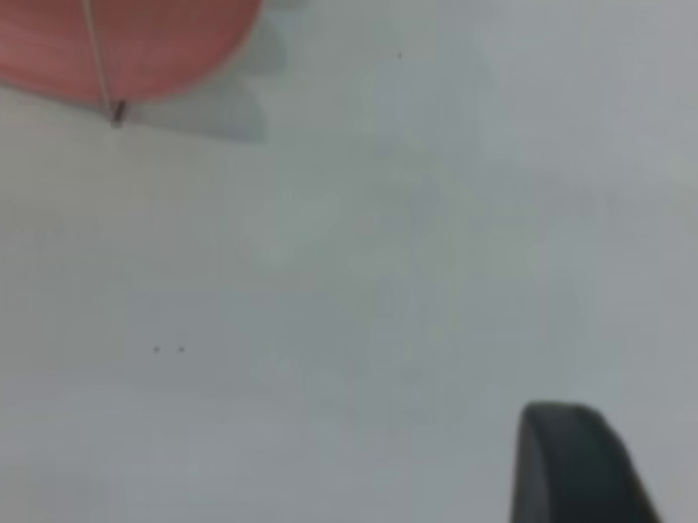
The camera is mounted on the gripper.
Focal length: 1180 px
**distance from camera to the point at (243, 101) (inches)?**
20.1

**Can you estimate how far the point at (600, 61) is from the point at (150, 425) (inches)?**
10.6

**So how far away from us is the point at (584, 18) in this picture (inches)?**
22.2

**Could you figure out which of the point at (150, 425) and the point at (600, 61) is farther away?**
point at (600, 61)

